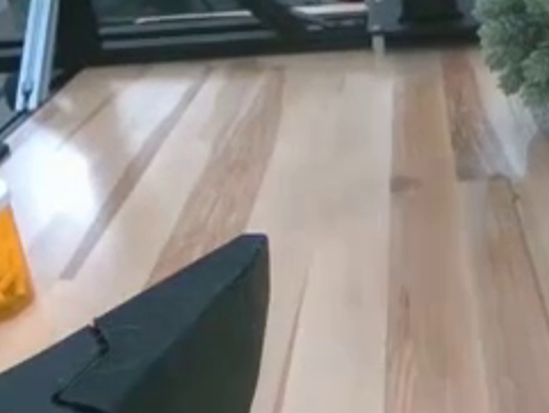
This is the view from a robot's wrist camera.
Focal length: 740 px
How far from the camera would you say the surface at (543,26) is?
[a] 821 millimeters
[b] 1528 millimeters
[c] 441 millimeters
=> c
please estimate depth for the surface at (395,112)
[a] 1128 millimeters
[b] 162 millimeters
[c] 591 millimeters
[d] 310 millimeters
=> c
Along the viewing direction, how far away is the surface at (228,316)?
[a] 90 millimeters
[b] 136 millimeters
[c] 207 millimeters
=> a
Camera-to-surface at (468,128) range?
[a] 317 millimeters
[b] 545 millimeters
[c] 939 millimeters
[d] 1616 millimeters
=> b
Verify: the surface at (447,199) has smaller depth from the camera than the surface at (94,350).
[a] No
[b] Yes
=> a
Give the depth of the surface at (46,311) relative to the camera.
[a] 1993 millimeters
[b] 417 millimeters
[c] 911 millimeters
[d] 4358 millimeters
=> b
how far is it the surface at (395,112) to the surface at (543,26)
[a] 253 millimeters
[b] 170 millimeters
[c] 114 millimeters
[d] 377 millimeters
=> b
